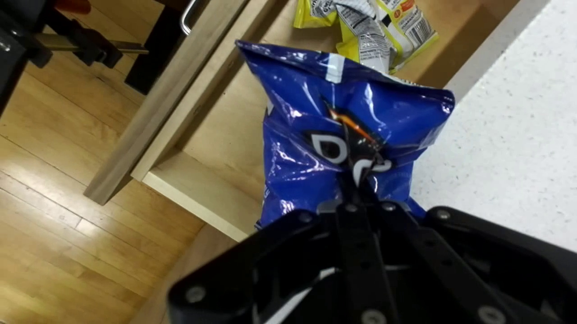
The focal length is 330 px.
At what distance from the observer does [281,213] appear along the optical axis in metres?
0.168

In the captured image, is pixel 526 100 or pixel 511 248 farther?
pixel 526 100

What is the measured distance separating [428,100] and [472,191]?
156 millimetres

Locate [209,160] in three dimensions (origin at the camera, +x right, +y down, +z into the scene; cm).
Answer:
(-9.9, -0.2, 40.5)

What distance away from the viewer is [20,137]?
3.604ft

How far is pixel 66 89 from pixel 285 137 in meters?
1.164

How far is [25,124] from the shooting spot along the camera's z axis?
3.563 ft

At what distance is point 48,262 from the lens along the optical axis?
1.268m

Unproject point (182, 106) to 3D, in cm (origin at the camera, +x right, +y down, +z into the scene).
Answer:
(-9.6, -4.9, 29.5)

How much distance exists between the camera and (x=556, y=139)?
25.8 cm

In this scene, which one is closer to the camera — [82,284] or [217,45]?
[217,45]

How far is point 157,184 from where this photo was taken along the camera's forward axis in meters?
0.317

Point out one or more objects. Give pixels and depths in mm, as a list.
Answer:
- bag [302, 158]: 164 mm
- open wooden drawer [225, 135]: 396 mm

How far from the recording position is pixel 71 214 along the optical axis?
1206 millimetres

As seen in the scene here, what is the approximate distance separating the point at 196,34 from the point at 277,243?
216mm

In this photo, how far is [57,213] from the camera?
1.203m

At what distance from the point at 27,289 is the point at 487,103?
5.491 ft

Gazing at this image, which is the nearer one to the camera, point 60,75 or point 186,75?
point 186,75
